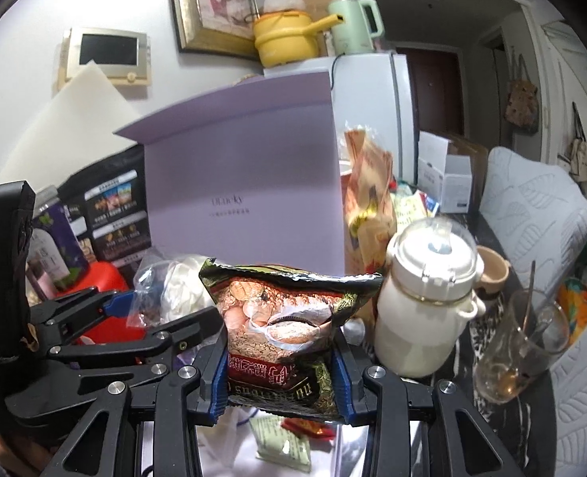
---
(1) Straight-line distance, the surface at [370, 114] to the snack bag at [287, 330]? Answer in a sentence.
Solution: The distance is about 82.5 cm.
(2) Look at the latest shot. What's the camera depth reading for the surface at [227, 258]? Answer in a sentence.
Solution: It's 24.8 cm away.
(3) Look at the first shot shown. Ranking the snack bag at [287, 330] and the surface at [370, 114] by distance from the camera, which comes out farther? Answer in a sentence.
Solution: That would be the surface at [370, 114].
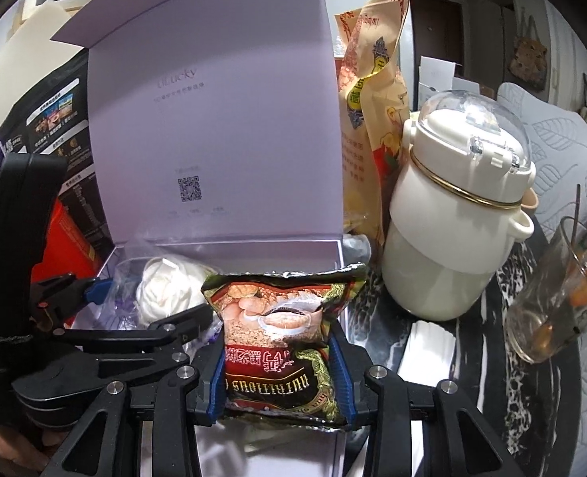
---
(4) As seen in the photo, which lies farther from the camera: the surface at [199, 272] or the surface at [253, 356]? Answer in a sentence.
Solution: It's the surface at [199, 272].
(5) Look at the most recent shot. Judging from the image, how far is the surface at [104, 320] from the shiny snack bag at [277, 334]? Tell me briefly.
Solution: Just about 20.0 cm.
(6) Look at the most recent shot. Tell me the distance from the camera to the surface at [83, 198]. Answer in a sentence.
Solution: The depth is 19.2 cm.
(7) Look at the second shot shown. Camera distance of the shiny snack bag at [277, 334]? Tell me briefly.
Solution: Approximately 8.6 cm.
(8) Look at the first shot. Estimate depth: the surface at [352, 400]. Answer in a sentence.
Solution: That's 6.3 cm.
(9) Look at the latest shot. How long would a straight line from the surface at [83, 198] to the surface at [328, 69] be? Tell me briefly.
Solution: 26.3 cm
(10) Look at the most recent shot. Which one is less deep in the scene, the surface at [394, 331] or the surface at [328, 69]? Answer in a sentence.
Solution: It looks like the surface at [328, 69] is nearer.
